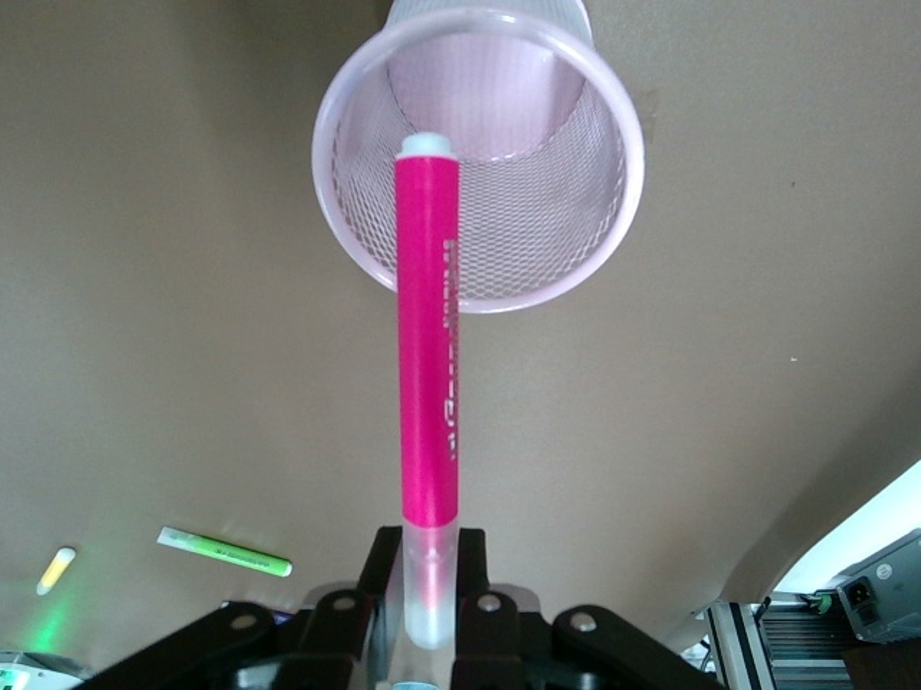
the pink marker width (real): 1.3 cm.
the pink marker observed depth: 11.7 cm.
